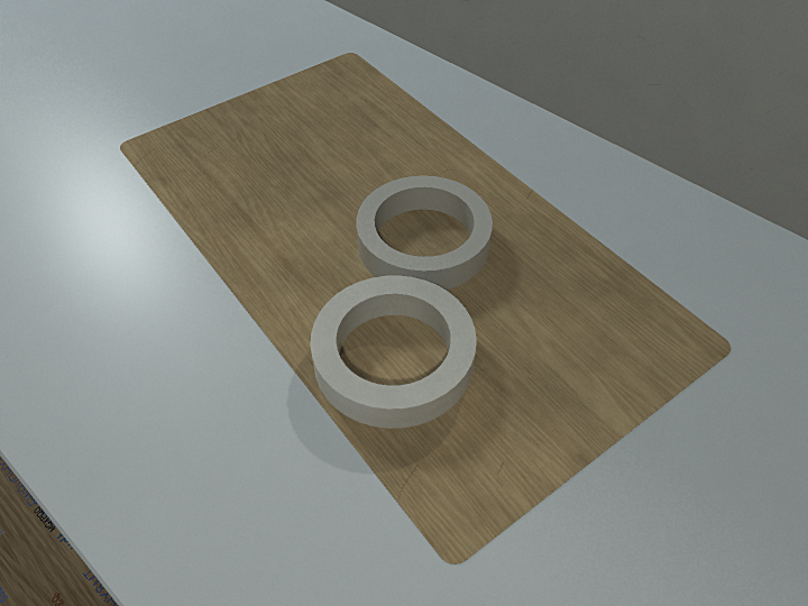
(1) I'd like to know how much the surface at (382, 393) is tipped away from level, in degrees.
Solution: ~0°
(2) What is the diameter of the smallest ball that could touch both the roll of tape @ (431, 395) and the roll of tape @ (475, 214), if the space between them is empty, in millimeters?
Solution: ~7 mm
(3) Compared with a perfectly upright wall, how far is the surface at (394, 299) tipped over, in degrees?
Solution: ~2°
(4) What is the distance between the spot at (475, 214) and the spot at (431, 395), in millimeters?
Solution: ~167 mm
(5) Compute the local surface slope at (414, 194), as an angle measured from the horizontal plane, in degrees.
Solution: ~90°
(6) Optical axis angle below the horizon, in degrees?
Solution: ~50°
